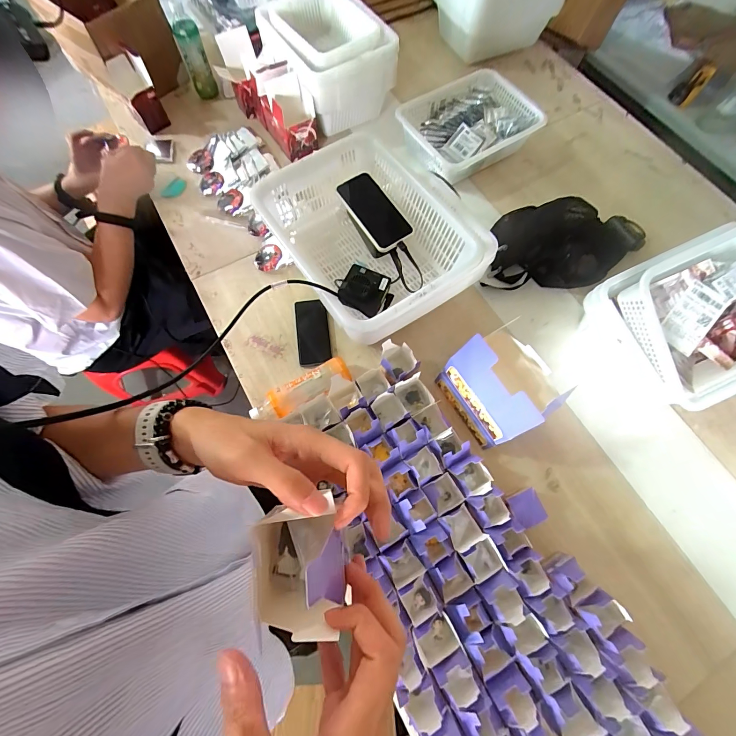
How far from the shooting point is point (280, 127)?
95.9 cm

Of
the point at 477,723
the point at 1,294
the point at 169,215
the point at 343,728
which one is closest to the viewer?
the point at 343,728

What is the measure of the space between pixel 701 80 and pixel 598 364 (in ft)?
4.72

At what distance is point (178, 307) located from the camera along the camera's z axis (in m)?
1.04

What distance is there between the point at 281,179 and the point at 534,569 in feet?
2.78

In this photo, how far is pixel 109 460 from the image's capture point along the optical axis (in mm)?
305

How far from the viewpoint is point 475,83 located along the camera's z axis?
1019 mm

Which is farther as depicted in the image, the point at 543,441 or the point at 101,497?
the point at 543,441

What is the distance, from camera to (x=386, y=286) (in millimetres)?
629

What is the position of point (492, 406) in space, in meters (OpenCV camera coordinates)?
(0.224, 0.070, 0.633)

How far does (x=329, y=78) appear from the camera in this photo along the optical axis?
0.90 meters

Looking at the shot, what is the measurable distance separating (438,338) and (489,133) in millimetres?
615

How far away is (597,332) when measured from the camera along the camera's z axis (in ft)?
2.52

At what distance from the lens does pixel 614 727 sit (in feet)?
1.68

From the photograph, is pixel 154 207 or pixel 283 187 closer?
pixel 283 187

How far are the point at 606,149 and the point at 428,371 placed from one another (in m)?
0.95

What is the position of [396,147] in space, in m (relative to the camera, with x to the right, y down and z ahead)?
(0.085, -0.659, 1.049)

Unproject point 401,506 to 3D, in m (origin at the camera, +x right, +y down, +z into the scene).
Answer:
(0.059, 0.245, 0.621)

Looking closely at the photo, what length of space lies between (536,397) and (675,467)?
388mm

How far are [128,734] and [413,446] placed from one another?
1.670 ft

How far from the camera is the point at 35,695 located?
198mm

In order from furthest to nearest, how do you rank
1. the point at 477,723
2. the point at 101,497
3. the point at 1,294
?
the point at 1,294
the point at 477,723
the point at 101,497

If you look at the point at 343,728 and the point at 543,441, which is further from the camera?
the point at 543,441
